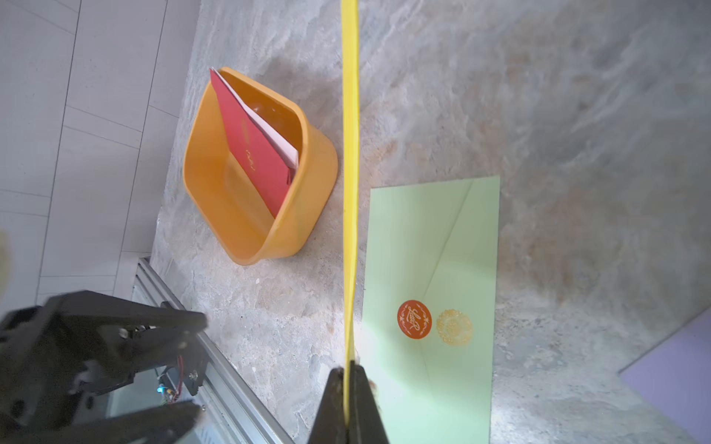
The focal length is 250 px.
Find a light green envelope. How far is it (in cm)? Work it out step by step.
Pixel: (433, 228)
Edges: (363, 306), (493, 312)
Size in the image = √((493 - 363)² + (312 - 306)²) = 130 px
Physical size ≈ 11.1 cm
Distance = focal length × physical size / size in the image = 250 × 11.1 / 130 = 21.3 cm
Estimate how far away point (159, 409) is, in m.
0.14
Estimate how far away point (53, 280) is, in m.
0.56
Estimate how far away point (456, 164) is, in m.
0.21
